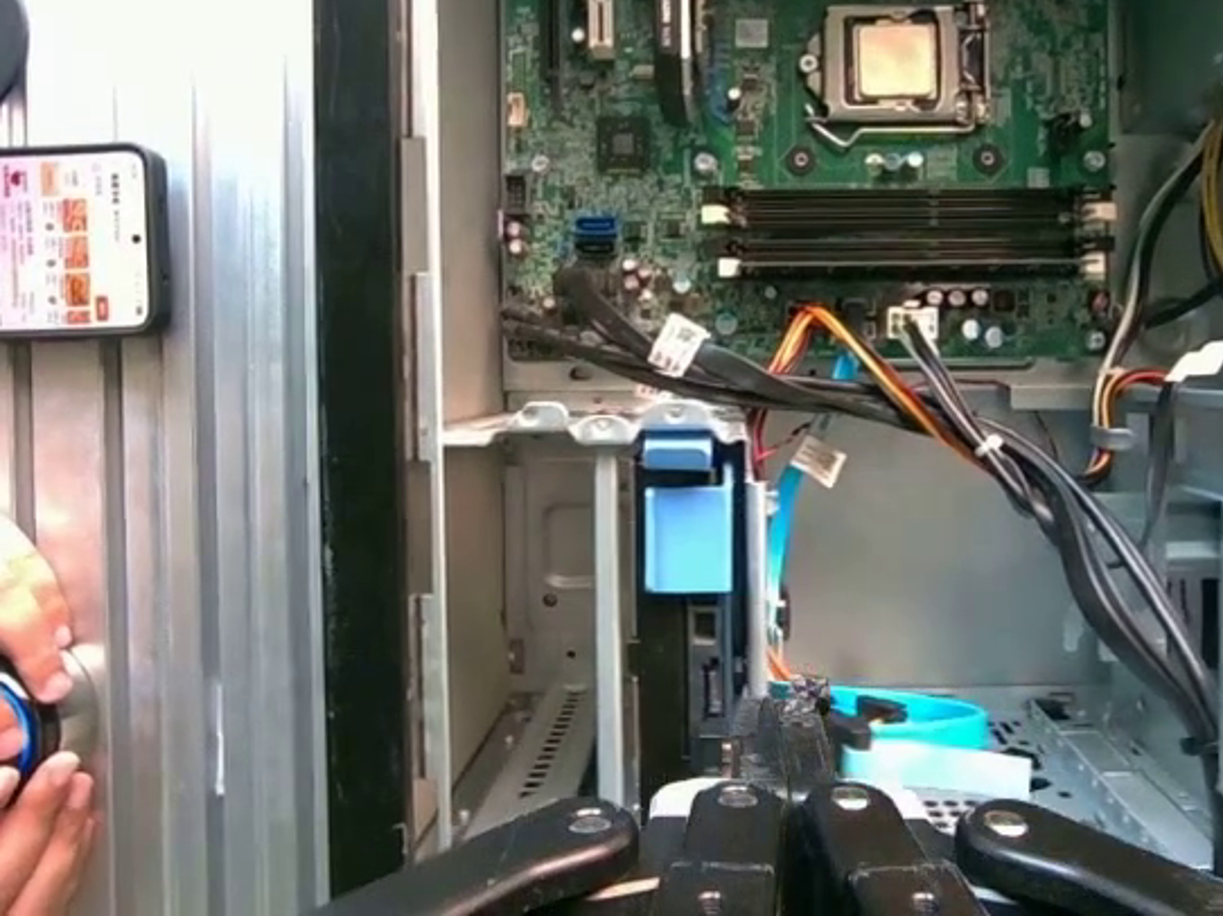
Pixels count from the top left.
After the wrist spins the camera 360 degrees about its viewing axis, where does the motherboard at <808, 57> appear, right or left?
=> right
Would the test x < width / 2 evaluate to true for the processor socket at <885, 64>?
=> no
